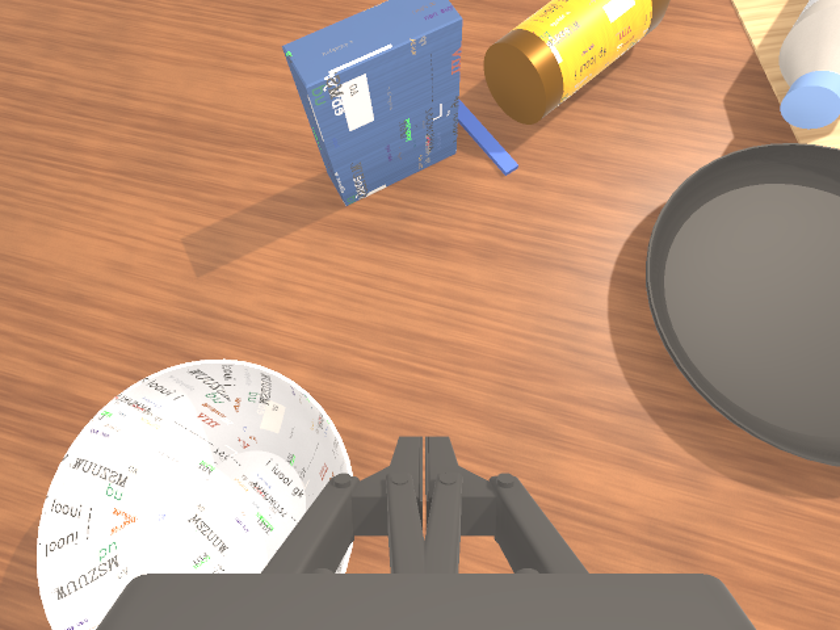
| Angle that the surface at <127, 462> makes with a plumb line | 29° |
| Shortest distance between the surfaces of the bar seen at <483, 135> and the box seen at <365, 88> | 0.013 meters |
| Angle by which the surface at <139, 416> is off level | 66° |
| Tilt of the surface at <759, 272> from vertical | 90° |
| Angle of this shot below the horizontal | 71° |
